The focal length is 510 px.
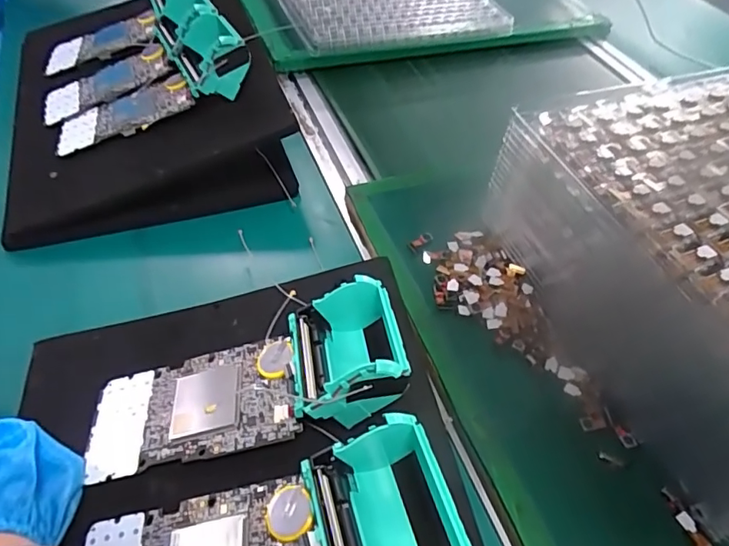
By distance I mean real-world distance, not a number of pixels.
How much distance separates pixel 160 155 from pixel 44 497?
27.9 cm

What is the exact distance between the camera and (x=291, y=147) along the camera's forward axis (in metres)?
0.56

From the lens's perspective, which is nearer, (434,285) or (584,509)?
(584,509)

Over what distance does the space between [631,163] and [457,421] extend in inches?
8.02

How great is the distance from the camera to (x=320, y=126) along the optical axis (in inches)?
22.50

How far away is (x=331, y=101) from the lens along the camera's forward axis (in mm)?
604

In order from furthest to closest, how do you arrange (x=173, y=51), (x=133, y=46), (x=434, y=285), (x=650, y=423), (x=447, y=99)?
(x=447, y=99) > (x=133, y=46) > (x=173, y=51) > (x=434, y=285) > (x=650, y=423)

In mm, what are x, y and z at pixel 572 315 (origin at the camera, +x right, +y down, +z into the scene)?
(153, 31, 375)

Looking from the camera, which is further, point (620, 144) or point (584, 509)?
point (620, 144)

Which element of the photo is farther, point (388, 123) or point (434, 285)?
point (388, 123)

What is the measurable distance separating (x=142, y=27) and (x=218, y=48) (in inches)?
7.49

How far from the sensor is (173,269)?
455 millimetres

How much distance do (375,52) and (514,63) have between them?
19.5cm

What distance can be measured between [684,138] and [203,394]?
1.184 ft

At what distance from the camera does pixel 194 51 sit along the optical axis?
1.561 ft

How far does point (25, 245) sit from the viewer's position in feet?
1.41

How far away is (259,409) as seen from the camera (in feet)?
0.94

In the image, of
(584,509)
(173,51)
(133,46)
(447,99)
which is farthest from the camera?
(447,99)

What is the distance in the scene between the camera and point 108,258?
0.44 m

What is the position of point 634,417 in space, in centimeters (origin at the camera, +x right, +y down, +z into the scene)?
(17.8, 9.5, 33.6)

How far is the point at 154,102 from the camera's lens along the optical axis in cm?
47.5

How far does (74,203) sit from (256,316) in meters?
0.21

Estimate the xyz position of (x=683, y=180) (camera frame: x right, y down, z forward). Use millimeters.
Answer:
(203, -59, 324)
